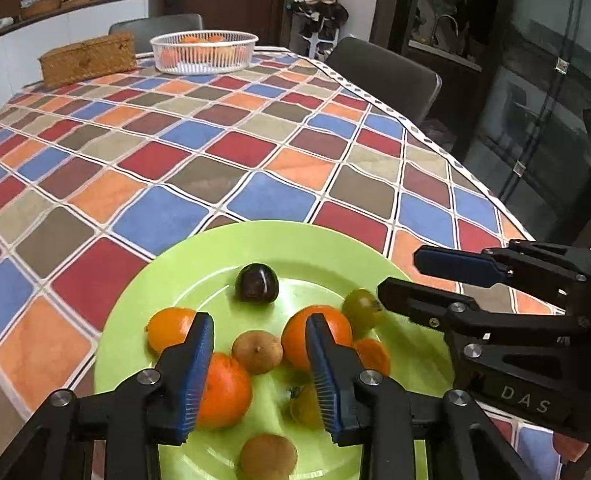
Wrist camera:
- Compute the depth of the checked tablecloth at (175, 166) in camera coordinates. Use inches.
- 11.8 in
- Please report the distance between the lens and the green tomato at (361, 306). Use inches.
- 7.2 in
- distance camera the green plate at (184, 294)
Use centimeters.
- 18.2 cm
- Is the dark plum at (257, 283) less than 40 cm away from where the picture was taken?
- yes
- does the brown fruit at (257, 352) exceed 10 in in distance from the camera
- no
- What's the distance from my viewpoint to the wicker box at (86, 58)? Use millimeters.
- 494 mm
